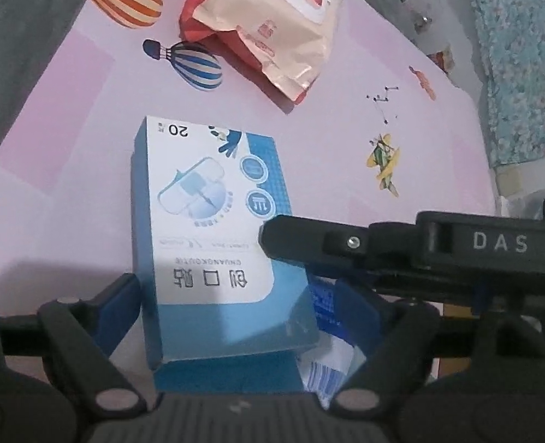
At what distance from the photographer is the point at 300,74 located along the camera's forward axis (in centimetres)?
27.9

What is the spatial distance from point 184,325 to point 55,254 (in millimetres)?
78

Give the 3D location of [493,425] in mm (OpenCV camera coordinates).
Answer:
(36, 33, 53)

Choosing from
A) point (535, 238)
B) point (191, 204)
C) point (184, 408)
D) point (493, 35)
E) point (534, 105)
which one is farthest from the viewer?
point (493, 35)

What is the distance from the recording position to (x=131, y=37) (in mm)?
223

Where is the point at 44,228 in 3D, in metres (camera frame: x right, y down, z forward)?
(-0.104, 0.005, 0.167)

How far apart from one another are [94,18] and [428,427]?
25.0cm

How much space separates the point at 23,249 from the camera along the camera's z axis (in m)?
0.157

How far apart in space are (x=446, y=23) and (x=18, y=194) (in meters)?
1.892

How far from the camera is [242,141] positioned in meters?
0.181

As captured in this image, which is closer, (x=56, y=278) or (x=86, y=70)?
(x=56, y=278)

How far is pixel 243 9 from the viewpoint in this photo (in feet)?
0.803

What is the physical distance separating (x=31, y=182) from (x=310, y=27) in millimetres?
211

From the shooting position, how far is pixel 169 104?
0.234 m

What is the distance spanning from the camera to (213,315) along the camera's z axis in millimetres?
142

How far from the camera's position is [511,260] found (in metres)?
0.108

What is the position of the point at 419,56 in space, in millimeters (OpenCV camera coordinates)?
(215, -230, 524)

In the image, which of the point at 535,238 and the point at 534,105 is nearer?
the point at 535,238

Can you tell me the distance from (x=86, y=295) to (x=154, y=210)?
6.3 cm

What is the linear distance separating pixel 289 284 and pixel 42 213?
11.6 centimetres

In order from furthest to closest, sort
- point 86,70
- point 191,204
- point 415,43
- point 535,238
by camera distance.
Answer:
1. point 415,43
2. point 86,70
3. point 191,204
4. point 535,238

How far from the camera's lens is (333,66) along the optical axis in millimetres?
364

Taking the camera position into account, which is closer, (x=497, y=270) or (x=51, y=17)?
(x=497, y=270)
